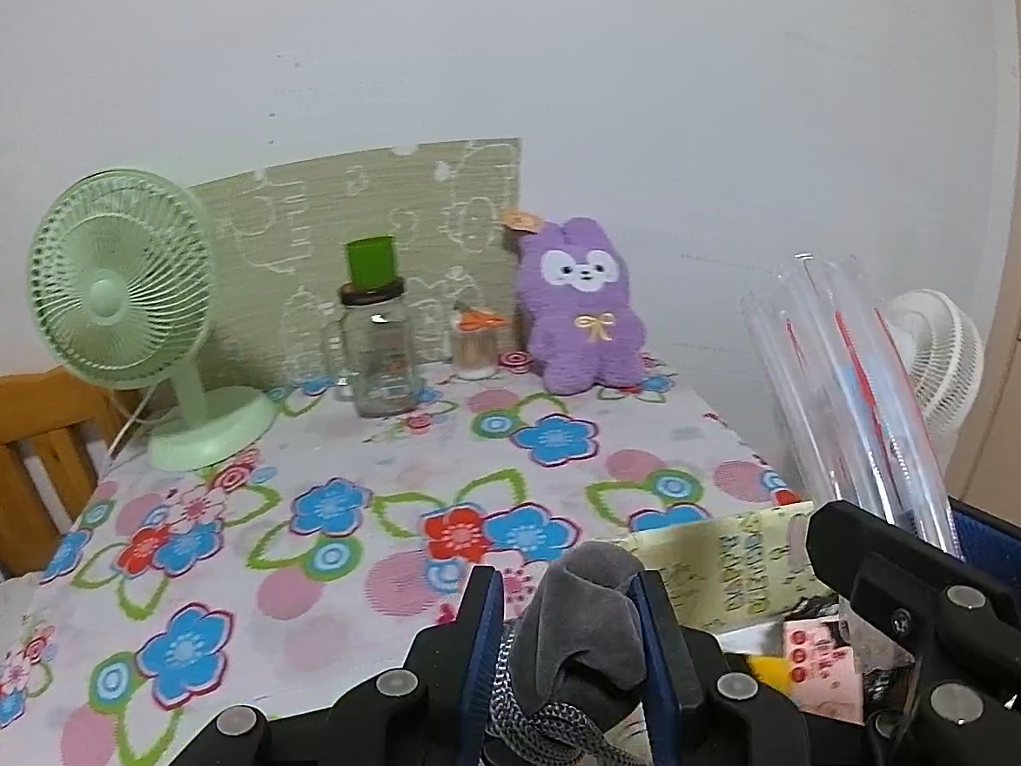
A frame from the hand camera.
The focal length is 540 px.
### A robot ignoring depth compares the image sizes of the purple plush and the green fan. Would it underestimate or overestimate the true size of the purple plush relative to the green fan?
underestimate

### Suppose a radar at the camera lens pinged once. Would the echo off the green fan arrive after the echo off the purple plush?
no

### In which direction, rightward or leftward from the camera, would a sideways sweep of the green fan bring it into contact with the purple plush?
rightward

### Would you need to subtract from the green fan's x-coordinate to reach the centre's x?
no

